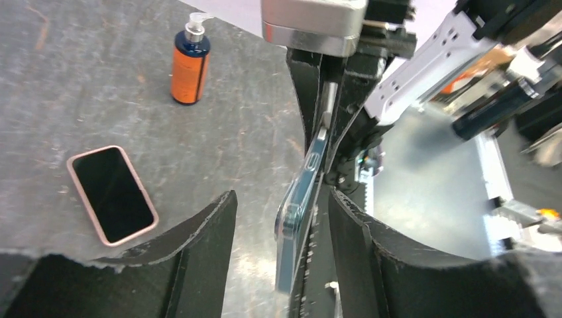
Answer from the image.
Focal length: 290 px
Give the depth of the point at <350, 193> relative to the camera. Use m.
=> Approximately 0.594 m.
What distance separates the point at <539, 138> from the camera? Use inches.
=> Maybe 104.9 in.
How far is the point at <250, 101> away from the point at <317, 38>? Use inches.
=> Around 20.3 in, point to point.
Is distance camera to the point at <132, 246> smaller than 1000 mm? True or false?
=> True
